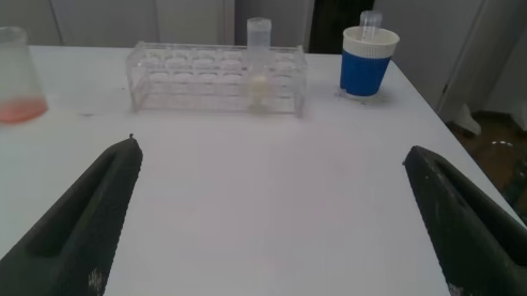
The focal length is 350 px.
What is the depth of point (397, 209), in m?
0.350
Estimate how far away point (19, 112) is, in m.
0.454
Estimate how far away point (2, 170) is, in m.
0.386
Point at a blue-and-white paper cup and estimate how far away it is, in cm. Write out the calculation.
Position in the image: (367, 55)
Opposite edges: (342, 61), (388, 65)
Span in the image = sqrt((388 - 342)^2 + (65 - 61)^2) = 46 px
Physical span ≈ 6.4 cm
Depth = focal length * physical span / span in the image = 350 * 6.4 / 46 = 48.7 cm
